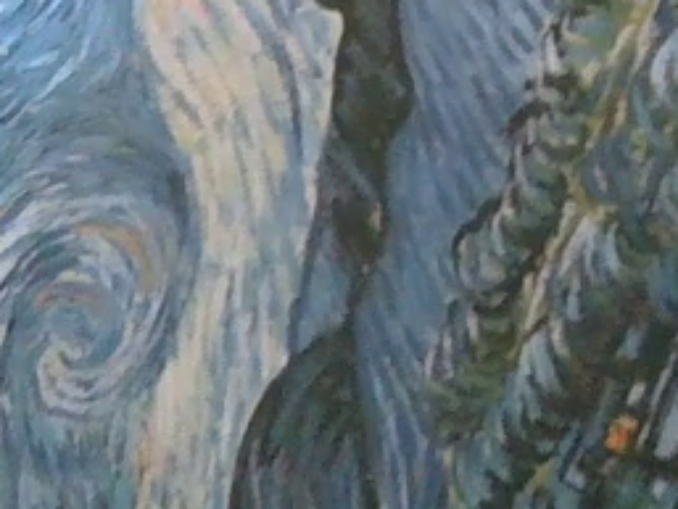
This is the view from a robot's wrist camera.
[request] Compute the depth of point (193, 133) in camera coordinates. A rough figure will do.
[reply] 9 centimetres.
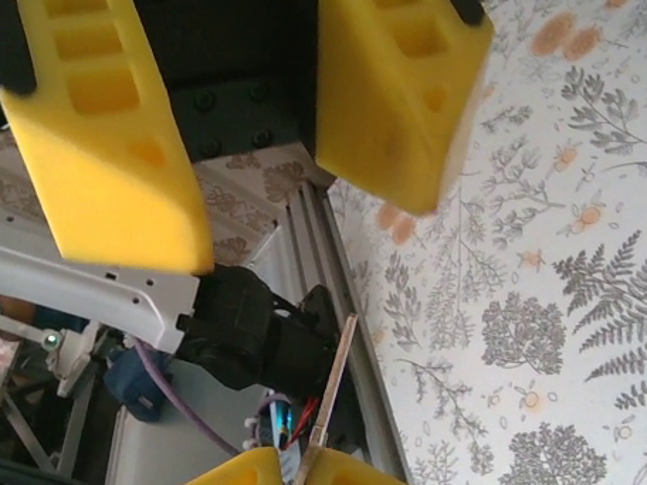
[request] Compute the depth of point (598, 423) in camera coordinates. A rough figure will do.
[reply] 29 centimetres.
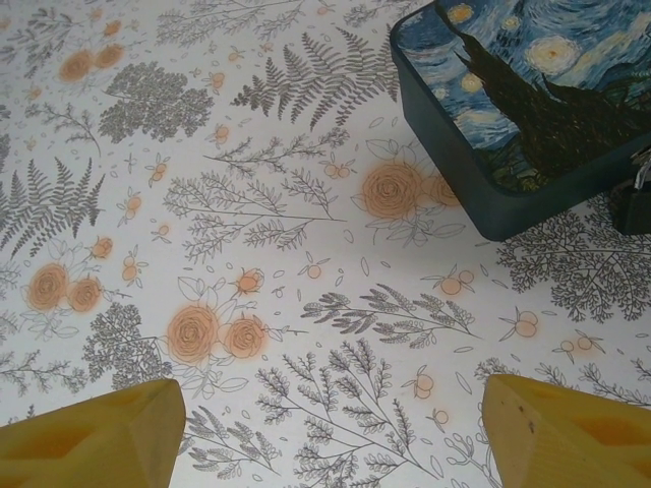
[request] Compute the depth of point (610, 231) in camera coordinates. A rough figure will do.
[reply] 23 centimetres.
